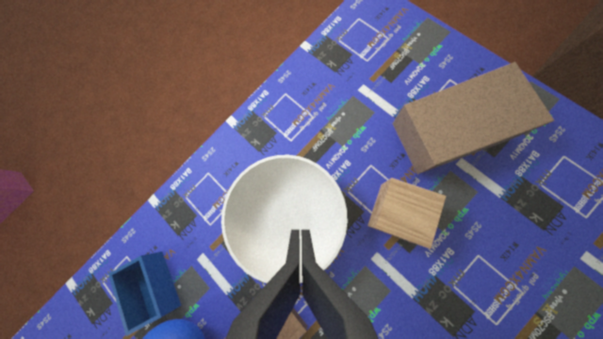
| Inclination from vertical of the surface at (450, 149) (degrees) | 90 |
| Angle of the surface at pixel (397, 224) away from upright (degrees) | 90 |
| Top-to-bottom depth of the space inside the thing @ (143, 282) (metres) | 0.033 |
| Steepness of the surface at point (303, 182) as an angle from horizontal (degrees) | 41 |
